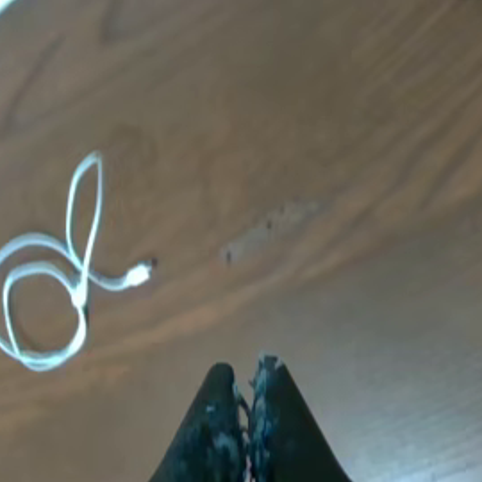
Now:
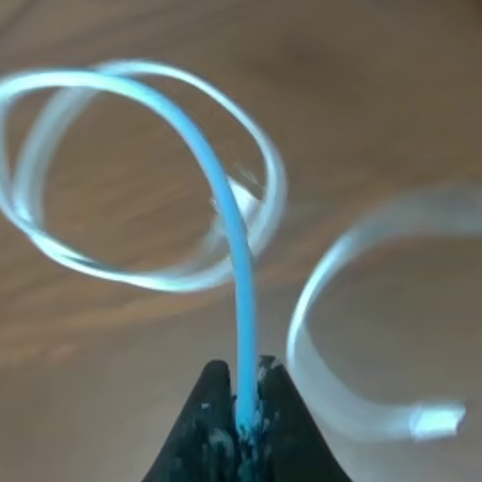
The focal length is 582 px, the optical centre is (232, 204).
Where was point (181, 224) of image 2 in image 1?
[198, 242]
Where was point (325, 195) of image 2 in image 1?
[322, 193]
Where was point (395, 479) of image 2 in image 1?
[430, 456]
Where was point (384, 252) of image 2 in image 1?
[386, 239]
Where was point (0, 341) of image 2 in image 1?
[64, 371]
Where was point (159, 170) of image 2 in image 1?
[172, 196]
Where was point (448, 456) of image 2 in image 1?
[479, 427]
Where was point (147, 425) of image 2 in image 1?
hidden
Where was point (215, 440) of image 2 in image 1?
on the gripper
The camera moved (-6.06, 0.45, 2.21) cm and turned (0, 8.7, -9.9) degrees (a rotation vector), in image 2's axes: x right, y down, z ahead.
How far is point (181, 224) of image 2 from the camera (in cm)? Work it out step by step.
In image 1: (198, 242)
Lens distortion: small
Corrected for the turn = (198, 242) rotated by (0, -8.7, 9.9) degrees = (102, 229)
Disparity in x = 102 - 181 = -79 px
Pixels from centre = 102 - 232 = -130 px
Depth = (focal length * move right - pixels from centre * move ahead) / disparity = (582 * (-6.06) - (-130) * 2.21) / (-79) = (-3526.92 - (-287.3)) / (-79) = -3239.62 / (-79) = 41.0 cm
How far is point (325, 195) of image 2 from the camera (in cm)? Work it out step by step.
In image 1: (322, 193)
Lens distortion: small
Corrected for the turn = (322, 193) rotated by (0, -8.7, 9.9) degrees = (234, 201)
Disparity in x = 234 - 325 = -91 px
Pixels from centre = 234 - 232 = 2 px
Depth = (focal length * move right - pixels from centre * move ahead) / disparity = (582 * (-6.06) - 2 * 2.21) / (-91) = (-3526.92 - 4.42) / (-91) = -3531.34 / (-91) = 38.8 cm
